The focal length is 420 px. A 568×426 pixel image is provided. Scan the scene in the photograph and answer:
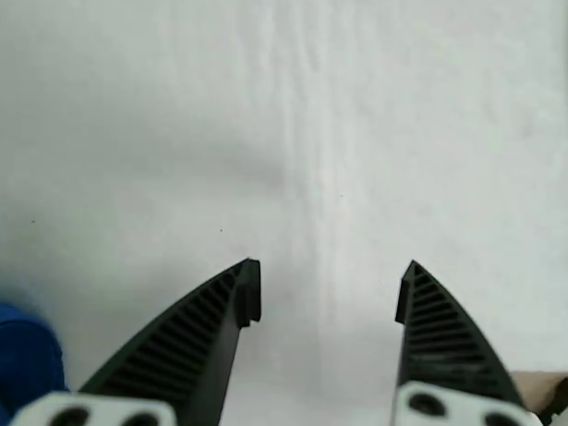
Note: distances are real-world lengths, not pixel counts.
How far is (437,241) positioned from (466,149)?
3.9 centimetres

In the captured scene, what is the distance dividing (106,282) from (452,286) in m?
0.152

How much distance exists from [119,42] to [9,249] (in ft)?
0.339

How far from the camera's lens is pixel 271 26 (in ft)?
0.481

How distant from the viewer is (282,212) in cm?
17.2

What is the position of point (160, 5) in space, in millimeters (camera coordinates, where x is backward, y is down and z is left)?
(-145, -72, 43)

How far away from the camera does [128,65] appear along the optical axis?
15.3 cm

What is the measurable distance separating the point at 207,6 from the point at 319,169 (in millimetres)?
70

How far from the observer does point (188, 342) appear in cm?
9.5

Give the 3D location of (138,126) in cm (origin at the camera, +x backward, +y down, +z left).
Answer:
(-16.1, -3.3, 5.6)

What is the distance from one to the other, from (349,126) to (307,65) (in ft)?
0.090

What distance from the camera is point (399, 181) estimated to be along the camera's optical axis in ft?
0.544

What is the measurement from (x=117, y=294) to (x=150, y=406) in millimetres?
127

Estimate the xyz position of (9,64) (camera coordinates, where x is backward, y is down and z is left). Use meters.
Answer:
(-0.154, -0.055, 0.102)

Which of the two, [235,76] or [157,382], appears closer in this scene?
[157,382]

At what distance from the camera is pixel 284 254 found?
0.587 feet

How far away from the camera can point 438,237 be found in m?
0.174

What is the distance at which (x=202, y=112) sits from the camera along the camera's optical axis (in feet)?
0.519

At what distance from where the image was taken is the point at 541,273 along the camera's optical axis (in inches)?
7.03

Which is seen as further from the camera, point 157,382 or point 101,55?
point 101,55
